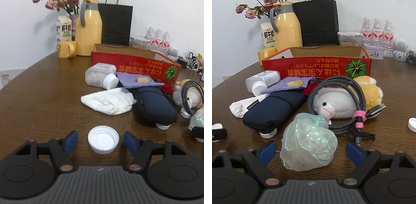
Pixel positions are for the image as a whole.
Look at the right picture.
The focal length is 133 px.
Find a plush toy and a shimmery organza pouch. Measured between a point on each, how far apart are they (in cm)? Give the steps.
Plush toy: at (338, 102), depth ≈ 20.4 cm
Shimmery organza pouch: at (309, 143), depth ≈ 12.9 cm
Difference in the image plane ≈ 6.4 cm
Depth difference = 20.4 − 12.9 = 7.5 cm
Total distance = √(difference in the image plane² + depth difference²) = √(6.4² + 7.5²) = 9.9 cm
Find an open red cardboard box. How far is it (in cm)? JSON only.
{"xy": [317, 68], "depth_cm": 35.9}
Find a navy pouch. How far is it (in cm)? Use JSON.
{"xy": [274, 109], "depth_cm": 21.3}
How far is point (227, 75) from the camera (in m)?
1.185
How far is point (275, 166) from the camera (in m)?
0.163
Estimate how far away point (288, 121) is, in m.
0.236
